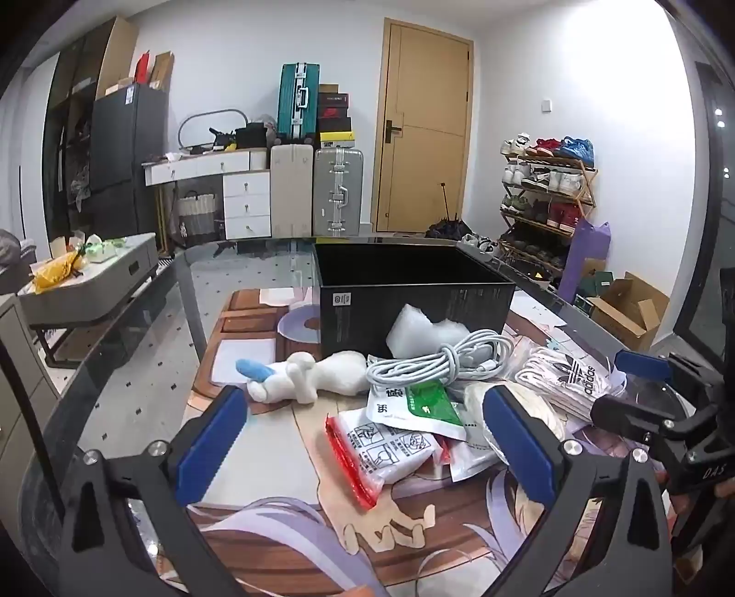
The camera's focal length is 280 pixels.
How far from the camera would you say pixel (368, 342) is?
It's roughly 226 mm from the lens.
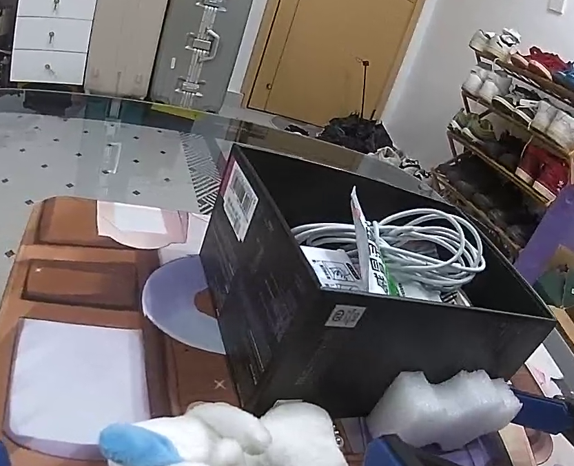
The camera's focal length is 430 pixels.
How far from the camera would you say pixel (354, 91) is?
It's roughly 2641 mm from the lens.
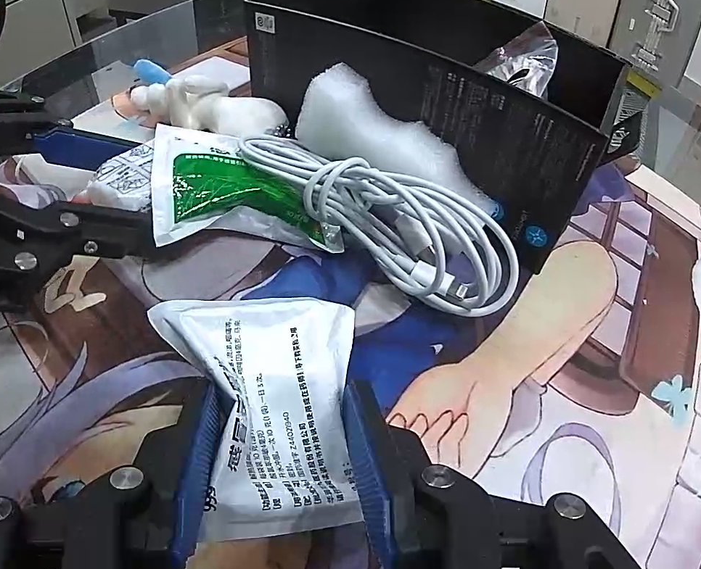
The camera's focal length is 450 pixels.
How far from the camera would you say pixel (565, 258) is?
It's roughly 197 mm from the lens.
